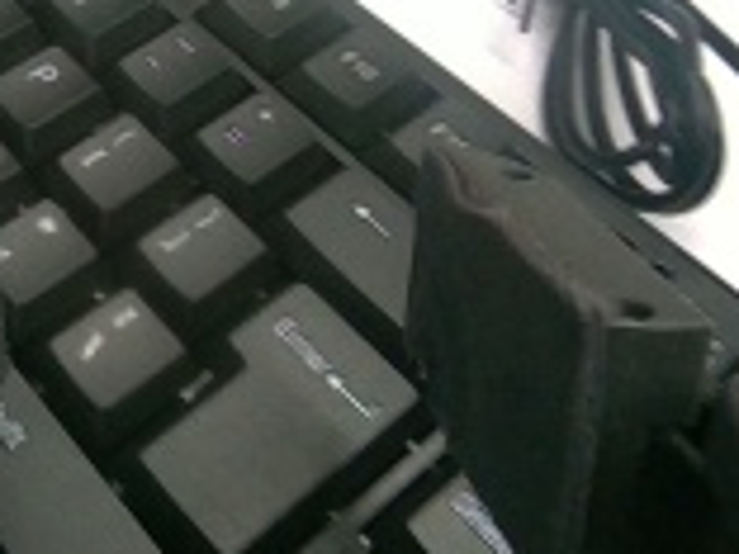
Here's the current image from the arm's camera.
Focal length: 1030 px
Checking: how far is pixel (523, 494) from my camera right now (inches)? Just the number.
3.4

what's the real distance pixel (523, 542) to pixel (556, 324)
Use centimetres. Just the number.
1.9

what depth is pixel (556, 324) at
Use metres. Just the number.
0.080

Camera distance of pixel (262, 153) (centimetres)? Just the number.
15.3

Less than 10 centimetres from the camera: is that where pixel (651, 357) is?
yes

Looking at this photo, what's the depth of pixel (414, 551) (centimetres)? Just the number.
13.0

